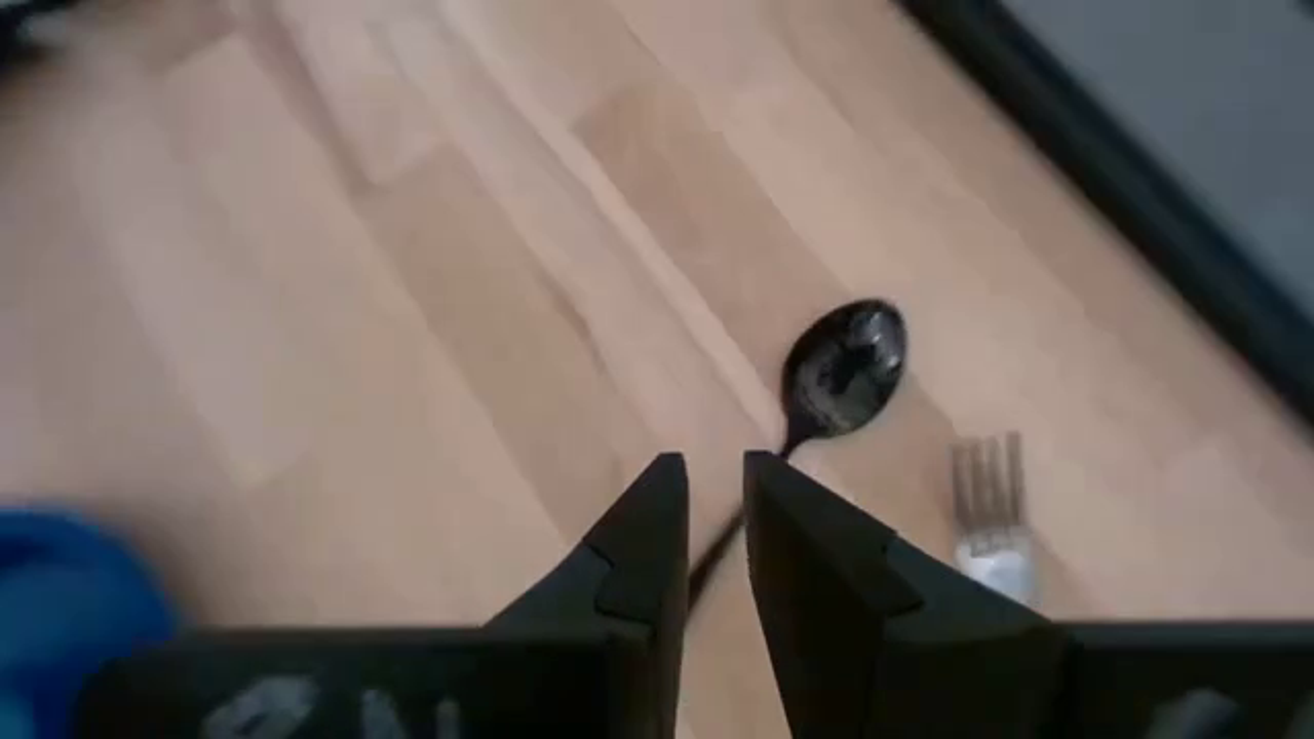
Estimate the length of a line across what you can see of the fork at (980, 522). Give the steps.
Actual size ≈ 2.2 cm
Edge pixels: (958, 525), (1023, 518)
Size in pixels = sqrt((1023 - 958)^2 + (525 - 518)^2) = 65 px
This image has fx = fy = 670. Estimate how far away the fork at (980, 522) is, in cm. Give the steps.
Distance = focal length * actual size / size in pixels = 670 * 2.2 / 65 = 22.7 cm
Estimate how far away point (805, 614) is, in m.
0.076
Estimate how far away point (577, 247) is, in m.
0.253
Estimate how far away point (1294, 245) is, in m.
0.222
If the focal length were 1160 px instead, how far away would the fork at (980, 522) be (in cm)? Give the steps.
Distance = focal length * actual size / size in pixels = 1160 * 2.2 / 65 = 39.3 cm
